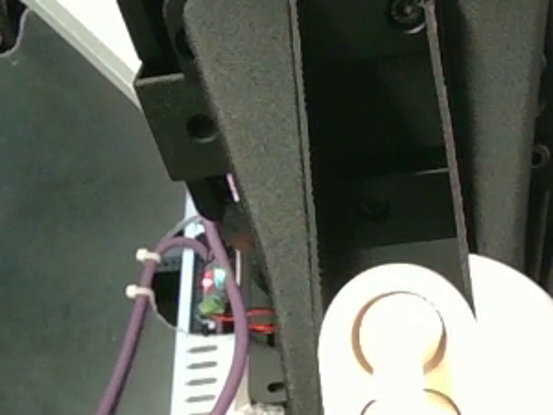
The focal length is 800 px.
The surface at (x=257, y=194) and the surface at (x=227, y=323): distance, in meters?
0.404 meters
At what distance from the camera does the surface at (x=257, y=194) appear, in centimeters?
13.4 centimeters
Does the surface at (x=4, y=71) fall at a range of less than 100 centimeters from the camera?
Yes
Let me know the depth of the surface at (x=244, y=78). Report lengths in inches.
5.6 inches
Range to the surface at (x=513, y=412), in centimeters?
10.1 centimeters
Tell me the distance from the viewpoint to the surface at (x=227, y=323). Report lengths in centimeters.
52.9 centimeters
